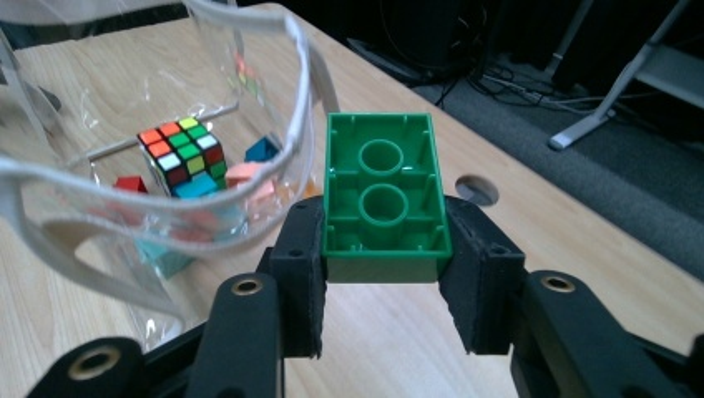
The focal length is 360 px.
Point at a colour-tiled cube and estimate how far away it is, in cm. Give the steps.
Location: (181, 148)
Endpoints: (150, 166), (221, 148)
Size in pixels = sqrt((221 - 150)^2 + (166 - 148)^2) = 73 px
True size: about 6.1 cm
Depth = focal length * true size / size in pixels = 360 * 6.1 / 73 = 30.1 cm
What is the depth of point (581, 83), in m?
1.912
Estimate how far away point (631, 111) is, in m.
1.769
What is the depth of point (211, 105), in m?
0.458
